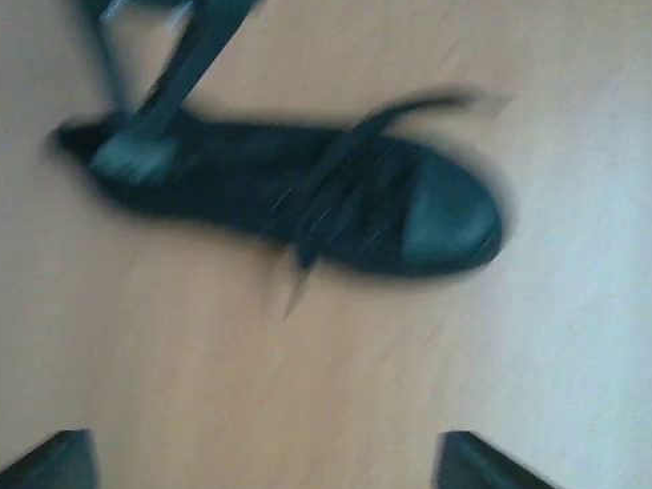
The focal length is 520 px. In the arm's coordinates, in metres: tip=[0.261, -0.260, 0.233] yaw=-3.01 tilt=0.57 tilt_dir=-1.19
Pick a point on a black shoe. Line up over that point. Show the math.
Black shoe: pixel (369, 201)
Where the gripper would land: (325, 376)
Error right in the picture ~ 0.026 m
Error up in the picture ~ 0.093 m
Picture right, in the arm's axes = (cos(yaw), sin(yaw)) = (cos(-3.01), sin(-3.01)) = (-0.991, -0.131)
Picture up, in the arm's axes = (-sin(yaw), cos(yaw)) = (0.131, -0.991)
Move = error right * picture right + error up * picture up = 0.026 * (-0.991, -0.131) + 0.093 * (0.131, -0.991) = (-0.014, -0.096) m
Target = tip + move = (0.261, -0.260) + (-0.014, -0.096) = (0.247, -0.356) m
Distance to move = sqrt((-0.014)**2 + (-0.096)**2) = 0.097 m
Lined up before moving (within 0.02 m)? 0.097 >= 0.02, so no
